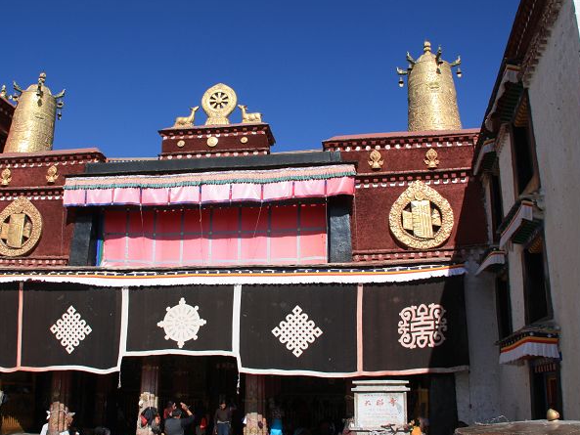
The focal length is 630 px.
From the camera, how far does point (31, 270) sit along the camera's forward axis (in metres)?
15.4

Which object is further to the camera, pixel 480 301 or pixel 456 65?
pixel 456 65

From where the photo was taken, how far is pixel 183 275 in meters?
14.6

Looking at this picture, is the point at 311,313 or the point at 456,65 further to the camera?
the point at 456,65

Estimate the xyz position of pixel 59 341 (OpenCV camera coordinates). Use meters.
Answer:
(-5.52, 2.97, 14.72)

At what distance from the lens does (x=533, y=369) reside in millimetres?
10777

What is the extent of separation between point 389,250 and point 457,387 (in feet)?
10.9

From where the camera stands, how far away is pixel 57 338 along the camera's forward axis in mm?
14745

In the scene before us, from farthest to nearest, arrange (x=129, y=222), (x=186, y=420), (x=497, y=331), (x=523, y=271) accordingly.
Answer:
(x=129, y=222) > (x=497, y=331) > (x=523, y=271) > (x=186, y=420)

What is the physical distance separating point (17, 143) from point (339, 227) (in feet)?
33.6

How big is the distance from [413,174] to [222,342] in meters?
5.96

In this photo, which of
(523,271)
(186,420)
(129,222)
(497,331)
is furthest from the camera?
(129,222)

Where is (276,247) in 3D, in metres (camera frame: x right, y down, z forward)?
(-0.34, 0.75, 15.51)

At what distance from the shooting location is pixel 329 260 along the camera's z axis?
588 inches

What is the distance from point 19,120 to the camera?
1879 centimetres

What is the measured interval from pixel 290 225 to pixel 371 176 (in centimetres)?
229

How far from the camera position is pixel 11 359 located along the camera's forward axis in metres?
14.8

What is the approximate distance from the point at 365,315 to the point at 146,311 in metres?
5.06

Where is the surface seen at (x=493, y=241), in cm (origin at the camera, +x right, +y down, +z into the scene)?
(442, 54, 1404)

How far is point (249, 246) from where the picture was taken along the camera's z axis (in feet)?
51.2

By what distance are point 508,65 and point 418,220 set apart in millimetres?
4792

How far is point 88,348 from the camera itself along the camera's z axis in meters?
14.6

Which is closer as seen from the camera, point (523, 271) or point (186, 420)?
point (186, 420)
